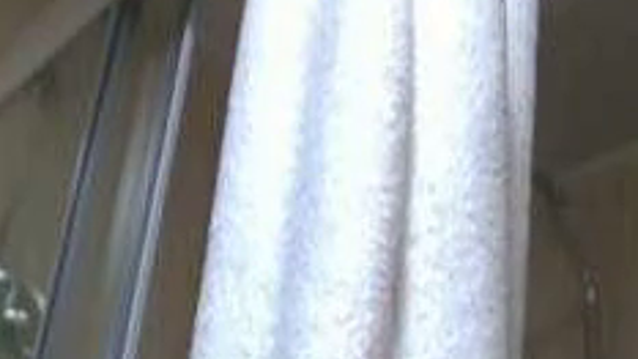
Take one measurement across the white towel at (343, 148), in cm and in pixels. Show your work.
Real size ≈ 18.0 cm
Endpoints: (227, 143), (528, 158)
Size in the image = √((528 - 227)² + (158 - 143)²) = 301 px
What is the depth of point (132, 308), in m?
0.641
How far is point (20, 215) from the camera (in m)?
0.967
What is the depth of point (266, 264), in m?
0.460
